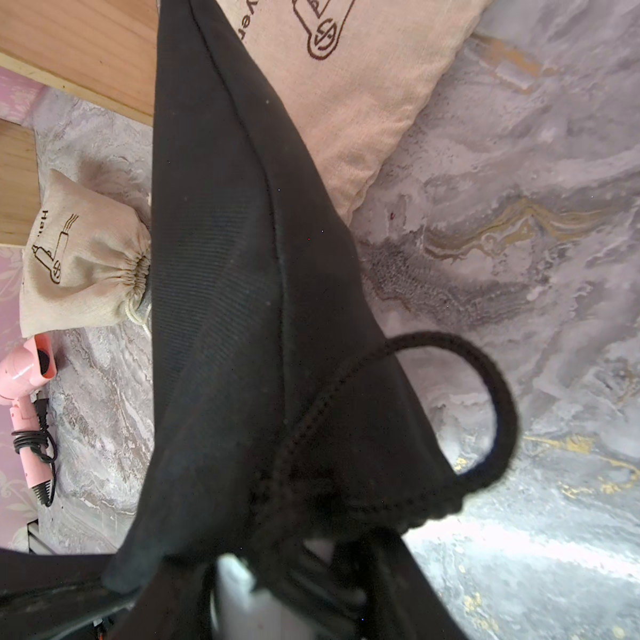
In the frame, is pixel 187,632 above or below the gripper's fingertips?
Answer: below
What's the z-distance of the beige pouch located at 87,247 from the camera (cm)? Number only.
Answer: 35.2
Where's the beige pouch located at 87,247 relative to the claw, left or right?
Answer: left
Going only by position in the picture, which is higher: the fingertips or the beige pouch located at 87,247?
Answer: the beige pouch located at 87,247
